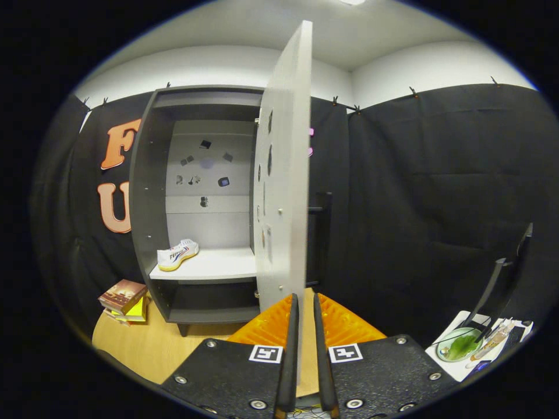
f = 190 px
By my estimate, point (167, 270) is 18.5 in from the camera.
Between point (418, 98) and point (465, 169), the one more in the foreground is point (465, 169).
In this image, the depth of point (201, 330) is roughly 21.6 in.
Point (237, 138) sits 29.8 in from the camera.
